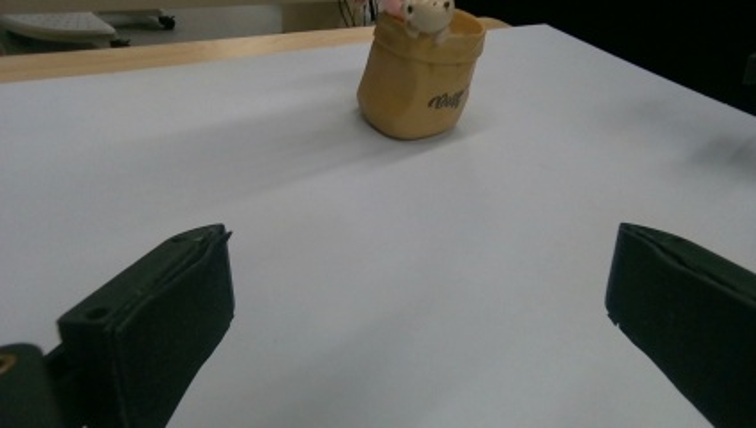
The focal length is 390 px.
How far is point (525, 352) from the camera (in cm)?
17.6
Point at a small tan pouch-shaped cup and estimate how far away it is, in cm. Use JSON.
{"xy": [412, 91], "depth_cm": 26.2}
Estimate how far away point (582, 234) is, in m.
0.245
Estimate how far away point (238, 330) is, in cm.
16.1
